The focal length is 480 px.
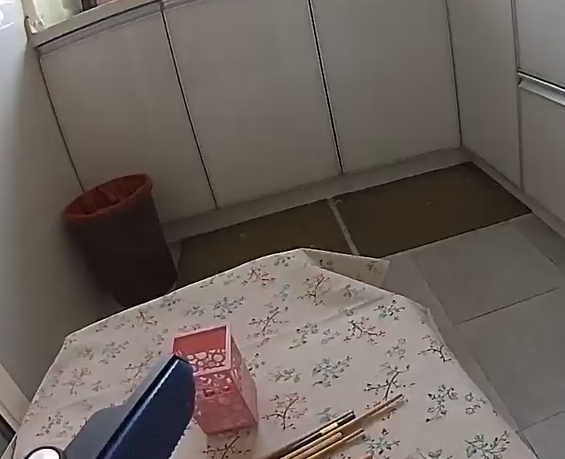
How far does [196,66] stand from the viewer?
1279 mm

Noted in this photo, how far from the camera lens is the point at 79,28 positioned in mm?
1186

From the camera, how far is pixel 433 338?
0.563 m

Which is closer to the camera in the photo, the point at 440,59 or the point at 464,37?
the point at 464,37

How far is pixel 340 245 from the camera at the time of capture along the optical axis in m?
1.297

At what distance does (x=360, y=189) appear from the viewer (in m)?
1.524

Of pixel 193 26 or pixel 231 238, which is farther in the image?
pixel 231 238

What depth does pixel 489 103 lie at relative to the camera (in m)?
1.166

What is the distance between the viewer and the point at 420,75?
1343 millimetres

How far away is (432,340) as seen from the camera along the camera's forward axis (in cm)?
55.9

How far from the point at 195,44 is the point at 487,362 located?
3.530 feet

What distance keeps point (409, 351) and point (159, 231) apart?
90.8 cm

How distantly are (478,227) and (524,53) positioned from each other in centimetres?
48.3

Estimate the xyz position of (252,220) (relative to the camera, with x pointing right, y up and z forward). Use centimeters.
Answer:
(-9.8, 2.7, 153.7)

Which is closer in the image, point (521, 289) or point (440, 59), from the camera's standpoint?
point (521, 289)

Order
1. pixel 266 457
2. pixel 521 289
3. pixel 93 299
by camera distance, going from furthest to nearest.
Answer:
pixel 93 299 > pixel 521 289 > pixel 266 457

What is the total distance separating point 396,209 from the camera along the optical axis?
54.34 inches

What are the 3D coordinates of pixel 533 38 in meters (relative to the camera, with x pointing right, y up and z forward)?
(0.514, 0.413, 0.859)

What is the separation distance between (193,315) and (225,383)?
0.815 feet

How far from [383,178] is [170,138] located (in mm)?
677

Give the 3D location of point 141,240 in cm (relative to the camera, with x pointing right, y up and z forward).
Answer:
(-37.4, -2.8, 123.0)

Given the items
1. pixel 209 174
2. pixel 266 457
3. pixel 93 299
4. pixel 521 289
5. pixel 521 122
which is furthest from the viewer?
pixel 209 174

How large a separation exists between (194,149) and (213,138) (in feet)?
0.221
